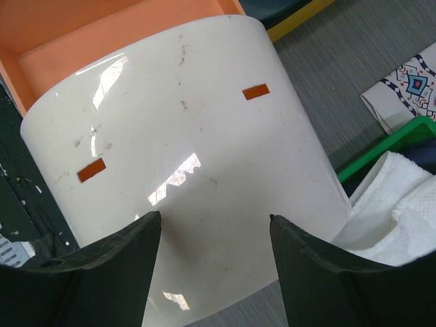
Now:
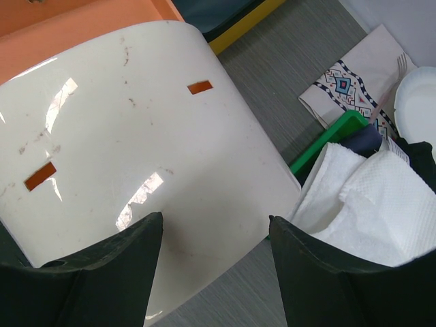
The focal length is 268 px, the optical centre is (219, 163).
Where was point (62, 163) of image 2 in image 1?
[111, 161]
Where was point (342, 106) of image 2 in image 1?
[411, 109]
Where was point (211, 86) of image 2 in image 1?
[268, 91]
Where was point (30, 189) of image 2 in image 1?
[81, 181]
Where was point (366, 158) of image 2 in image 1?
[433, 175]
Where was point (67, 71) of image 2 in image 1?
[124, 68]
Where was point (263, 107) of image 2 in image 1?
[319, 103]
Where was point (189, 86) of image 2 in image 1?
[244, 91]
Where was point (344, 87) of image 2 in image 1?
[418, 87]
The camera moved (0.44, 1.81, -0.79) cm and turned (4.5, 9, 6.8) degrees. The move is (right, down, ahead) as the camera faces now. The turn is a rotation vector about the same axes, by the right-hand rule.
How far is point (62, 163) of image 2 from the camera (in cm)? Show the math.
In image 1: (111, 161)
Lens distortion: small
With the camera's turn undone = (111, 161) rotated by (-4.5, -9, -6.8) degrees = (60, 199)
Disparity in y = 199 - 163 = 36 px
Pixels from centre = 199 - 163 = 36 px
Depth = (focal length · move down - pixels from centre · move ahead) / disparity = (268 · 1.81 - 36 · (-0.79)) / 36 = (485.08 - (-28.44)) / 36 = 513.52 / 36 = 14.3 cm
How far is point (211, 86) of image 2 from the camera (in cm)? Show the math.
In image 1: (268, 91)
Lens distortion: small
With the camera's turn undone = (268, 91) rotated by (-4.5, -9, -6.8) degrees = (218, 111)
Disparity in y = 111 - 86 = 25 px
Pixels from centre = 111 - 163 = -52 px
Depth = (focal length · move down - pixels from centre · move ahead) / disparity = (268 · 1.81 - (-52) · (-0.79)) / 25 = (485.08 - 41.08) / 25 = 444 / 25 = 17.8 cm
